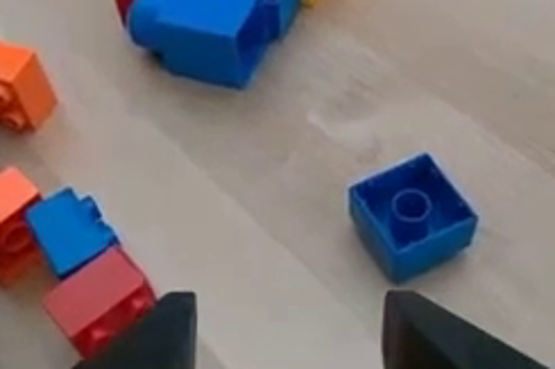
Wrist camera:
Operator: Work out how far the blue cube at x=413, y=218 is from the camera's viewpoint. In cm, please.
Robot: Roughly 25 cm.
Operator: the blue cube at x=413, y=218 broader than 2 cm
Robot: Yep.
